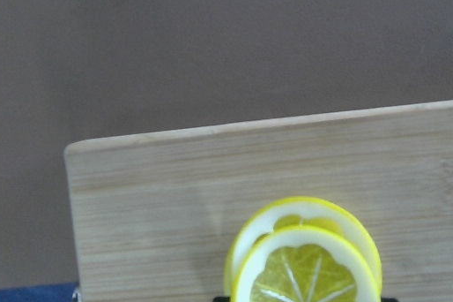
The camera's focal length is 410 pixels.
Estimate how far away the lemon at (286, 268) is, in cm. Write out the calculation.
Real size ≈ 3.9 cm
Endpoints: (241, 268), (368, 268)
Size in pixels = 368 - 241 = 127 px
Depth = focal length * real size / size in pixels = 410 * 3.9 / 127 = 12.6 cm
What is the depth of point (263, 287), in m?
0.124
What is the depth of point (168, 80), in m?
0.181
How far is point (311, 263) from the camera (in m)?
0.125
